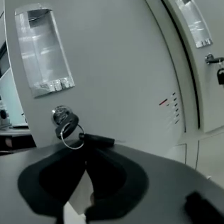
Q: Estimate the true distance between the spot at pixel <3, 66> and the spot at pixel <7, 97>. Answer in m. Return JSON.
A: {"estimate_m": 0.808}
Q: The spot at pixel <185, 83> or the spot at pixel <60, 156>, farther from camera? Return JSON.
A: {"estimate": "spot at pixel <185, 83>"}
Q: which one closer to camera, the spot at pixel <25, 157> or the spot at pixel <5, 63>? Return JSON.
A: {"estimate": "spot at pixel <25, 157>"}
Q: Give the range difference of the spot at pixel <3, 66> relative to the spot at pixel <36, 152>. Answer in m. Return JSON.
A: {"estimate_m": 1.479}
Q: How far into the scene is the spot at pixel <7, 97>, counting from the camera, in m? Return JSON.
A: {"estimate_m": 1.673}
